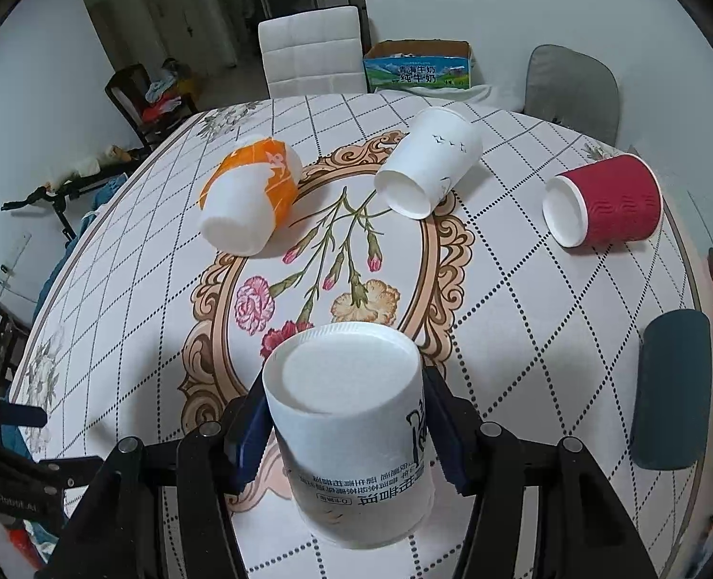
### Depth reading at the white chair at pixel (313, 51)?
29.2 inches

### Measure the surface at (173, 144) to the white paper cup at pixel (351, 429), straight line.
23.4 inches

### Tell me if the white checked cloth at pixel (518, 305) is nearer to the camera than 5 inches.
No

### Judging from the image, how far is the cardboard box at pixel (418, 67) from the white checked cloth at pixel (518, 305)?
36.7 inches

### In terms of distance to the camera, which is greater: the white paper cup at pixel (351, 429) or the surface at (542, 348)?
The surface at (542, 348)

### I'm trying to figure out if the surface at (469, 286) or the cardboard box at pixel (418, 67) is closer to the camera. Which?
The surface at (469, 286)

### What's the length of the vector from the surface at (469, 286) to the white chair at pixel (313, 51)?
38.7 inches

